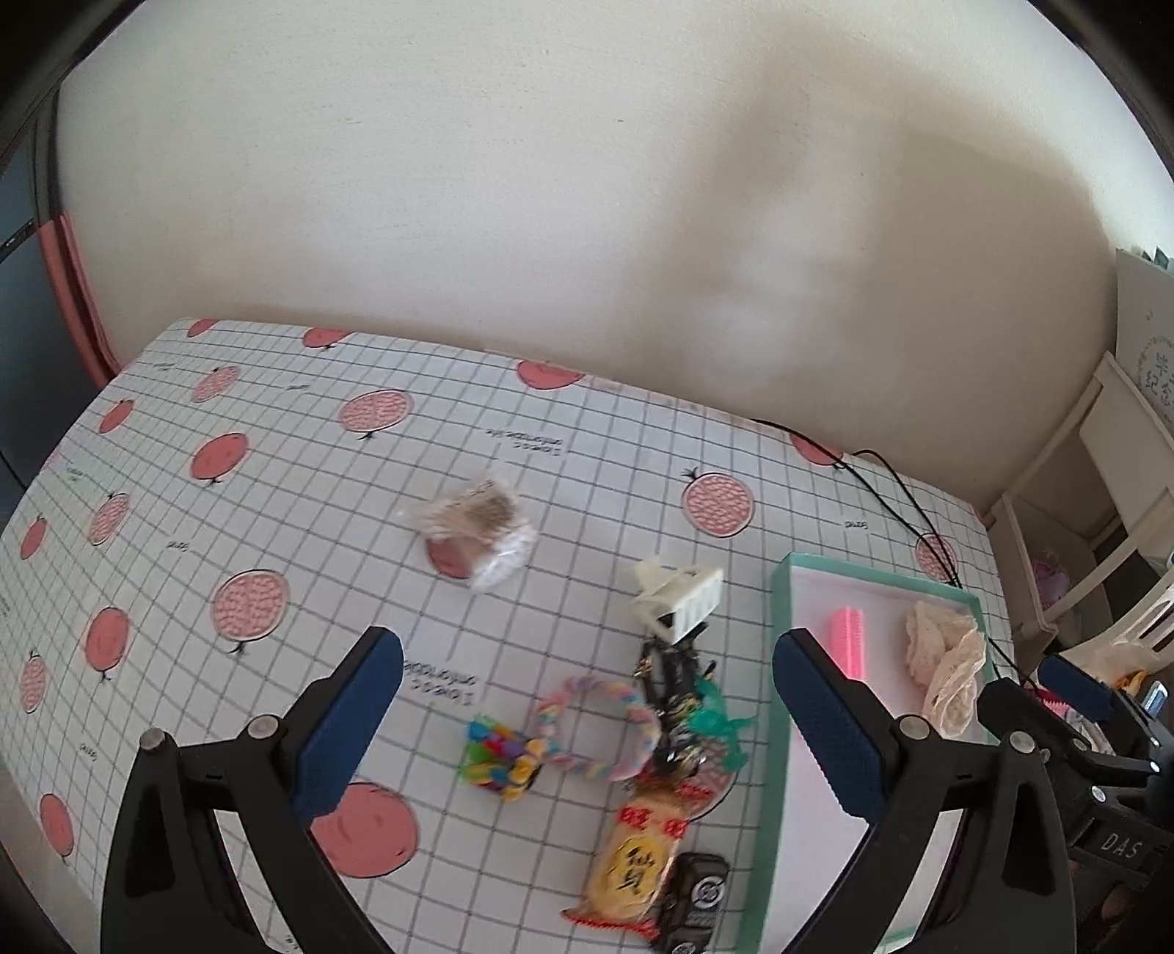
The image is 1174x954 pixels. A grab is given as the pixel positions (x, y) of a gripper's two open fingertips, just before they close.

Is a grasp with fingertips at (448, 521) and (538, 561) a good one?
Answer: No

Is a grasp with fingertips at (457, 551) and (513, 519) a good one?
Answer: No

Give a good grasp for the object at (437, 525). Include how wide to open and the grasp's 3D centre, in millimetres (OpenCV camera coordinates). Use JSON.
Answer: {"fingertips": [[437, 564], [534, 511]], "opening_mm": 81, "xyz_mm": [-66, 23, 316]}

